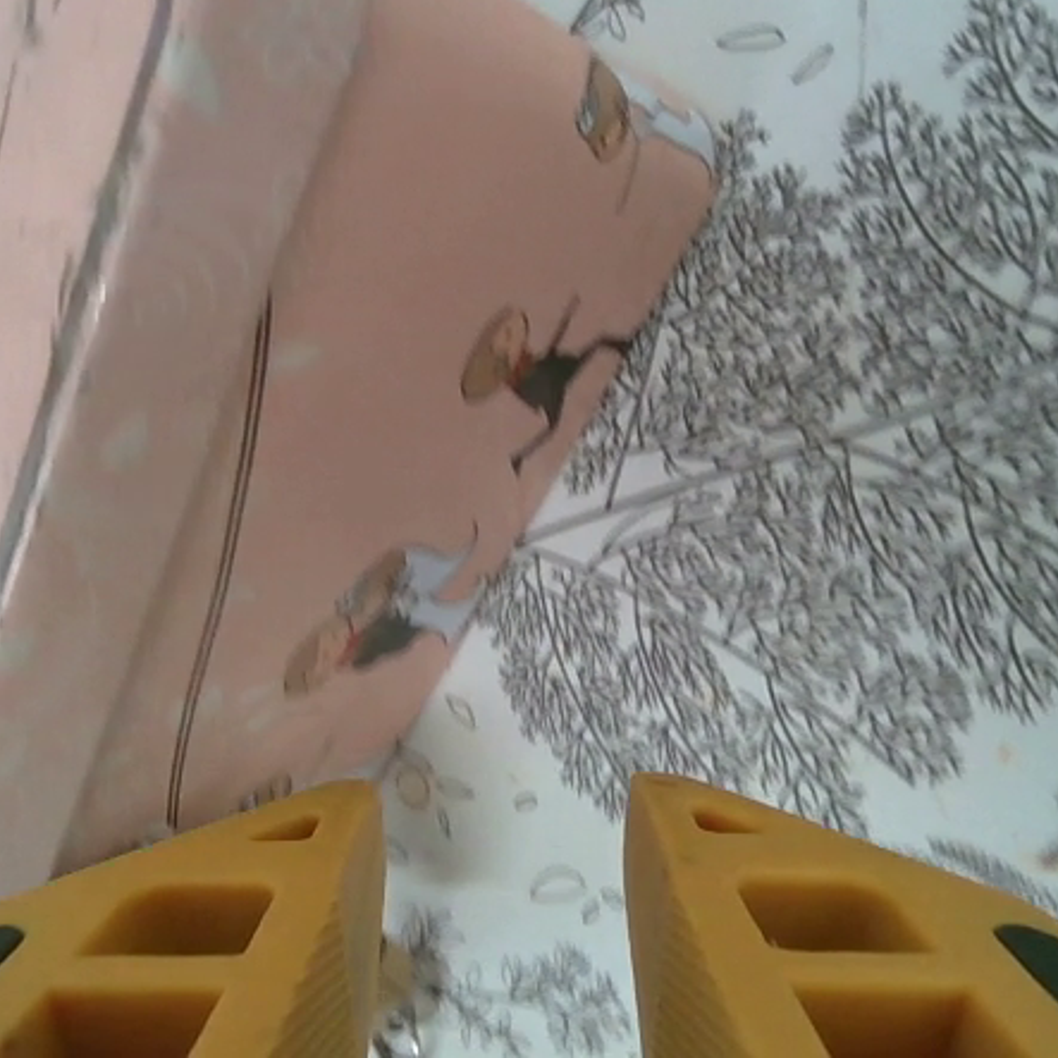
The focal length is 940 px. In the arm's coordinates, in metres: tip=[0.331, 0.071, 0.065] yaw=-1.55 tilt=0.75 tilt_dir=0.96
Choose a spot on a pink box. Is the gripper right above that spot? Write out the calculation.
Pink box: at (192, 294)
Going straight down, the gripper lands at: (720, 707)
Offset right in the picture: about -0.009 m
Offset up in the picture: about 0.050 m
Picture right, in the arm's axes = (cos(yaw), sin(yaw)) = (cos(-1.55), sin(-1.55)) = (0.021, -1.000)
Picture up, in the arm's axes = (-sin(yaw), cos(yaw)) = (1.000, 0.021)
Move = offset right * picture right + offset up * picture up = -0.009 * (0.021, -1.000) + 0.050 * (1.000, 0.021) = (0.050, 0.010) m
New position = tip + move = (0.331, 0.071) + (0.050, 0.010) = (0.381, 0.081) m
Distance to move = sqrt(0.050^2 + 0.010^2) = 0.051 m
Lined up (within 0.02 m)? 0.051 >= 0.02, so no
